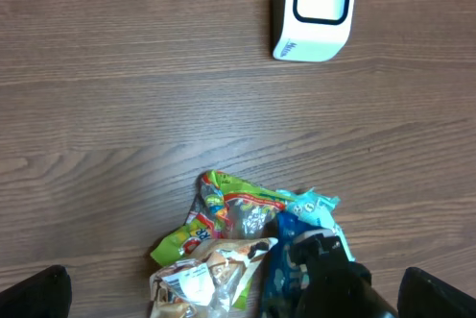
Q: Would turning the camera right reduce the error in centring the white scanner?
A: Yes
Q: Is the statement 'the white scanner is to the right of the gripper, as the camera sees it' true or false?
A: True
